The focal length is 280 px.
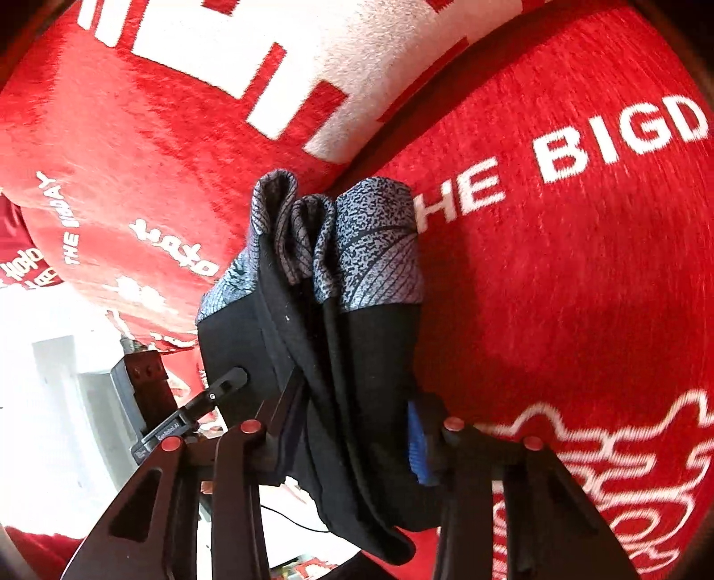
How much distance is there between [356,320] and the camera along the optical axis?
0.11 m

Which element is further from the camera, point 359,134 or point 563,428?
point 359,134

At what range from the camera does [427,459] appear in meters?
0.07

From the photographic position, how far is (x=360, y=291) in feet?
0.36

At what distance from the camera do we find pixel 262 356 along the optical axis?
0.22m

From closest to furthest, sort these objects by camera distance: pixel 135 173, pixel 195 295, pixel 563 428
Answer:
pixel 563 428 → pixel 135 173 → pixel 195 295

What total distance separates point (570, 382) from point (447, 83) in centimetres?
18.9

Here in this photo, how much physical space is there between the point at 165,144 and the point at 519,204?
0.756 feet

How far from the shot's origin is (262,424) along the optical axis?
8.0 centimetres

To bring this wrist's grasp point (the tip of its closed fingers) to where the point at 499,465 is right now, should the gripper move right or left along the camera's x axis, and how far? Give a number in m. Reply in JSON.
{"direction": "right", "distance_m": 0.044}

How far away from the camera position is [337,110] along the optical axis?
0.12 metres

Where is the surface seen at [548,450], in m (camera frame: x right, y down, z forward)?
(0.064, 0.047, 0.061)

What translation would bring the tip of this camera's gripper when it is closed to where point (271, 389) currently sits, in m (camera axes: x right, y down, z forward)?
(-0.068, 0.038, 0.096)

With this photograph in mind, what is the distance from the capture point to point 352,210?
114 millimetres

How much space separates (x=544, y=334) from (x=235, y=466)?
0.14 metres

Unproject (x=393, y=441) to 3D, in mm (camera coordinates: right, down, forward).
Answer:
(19, 59, 107)

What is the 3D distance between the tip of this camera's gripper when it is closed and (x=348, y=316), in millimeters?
36

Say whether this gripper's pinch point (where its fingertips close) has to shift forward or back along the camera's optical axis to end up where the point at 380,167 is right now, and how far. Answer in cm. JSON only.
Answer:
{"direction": "forward", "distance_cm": 6.1}

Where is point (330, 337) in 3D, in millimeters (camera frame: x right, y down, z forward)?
(-7, 14, 113)

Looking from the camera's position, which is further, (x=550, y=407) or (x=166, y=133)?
(x=166, y=133)

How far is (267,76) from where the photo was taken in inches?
4.07

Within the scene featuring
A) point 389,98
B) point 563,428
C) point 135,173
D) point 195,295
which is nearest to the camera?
point 563,428

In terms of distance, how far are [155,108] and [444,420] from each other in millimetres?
232

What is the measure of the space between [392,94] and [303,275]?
0.370ft

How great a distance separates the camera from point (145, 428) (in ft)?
0.66

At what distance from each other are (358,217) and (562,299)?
10.1 centimetres
